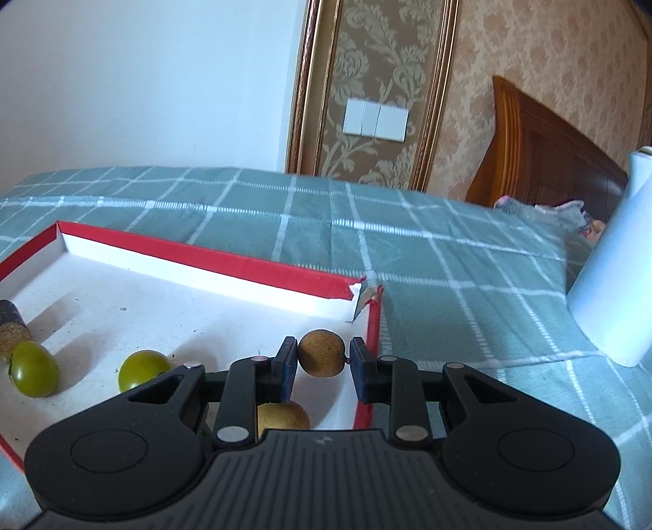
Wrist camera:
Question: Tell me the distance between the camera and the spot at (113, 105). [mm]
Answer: 537 millimeters

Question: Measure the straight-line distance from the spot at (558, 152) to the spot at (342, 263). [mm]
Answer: 1155 millimeters

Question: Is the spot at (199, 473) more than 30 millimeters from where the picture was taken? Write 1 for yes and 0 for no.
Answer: 1

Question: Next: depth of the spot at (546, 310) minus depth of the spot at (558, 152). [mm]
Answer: -587 millimeters

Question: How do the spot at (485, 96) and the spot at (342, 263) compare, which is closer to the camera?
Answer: The spot at (342, 263)

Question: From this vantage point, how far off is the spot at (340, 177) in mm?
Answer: 741 millimeters

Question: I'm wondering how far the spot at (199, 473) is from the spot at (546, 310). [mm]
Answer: 351 millimeters

